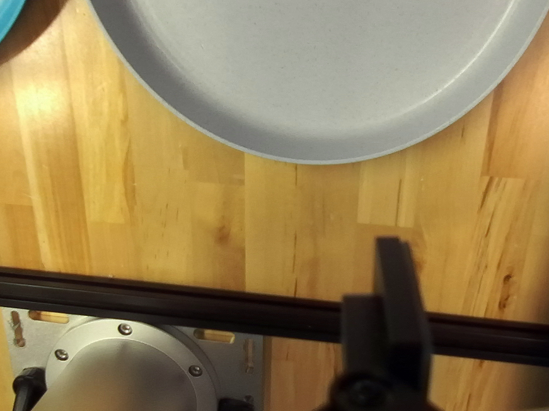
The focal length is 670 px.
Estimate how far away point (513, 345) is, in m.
0.43
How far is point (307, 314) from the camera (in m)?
0.44
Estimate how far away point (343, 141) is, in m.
0.38
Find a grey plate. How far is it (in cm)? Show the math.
Position in the image: (326, 52)
Endpoints: (117, 50), (524, 50)
Size in the image = 524 - 117 = 407 px
Physical size ≈ 21.5 cm
Distance from the camera = focal length · physical size / size in the image = 670 · 21.5 / 407 = 35.4 cm
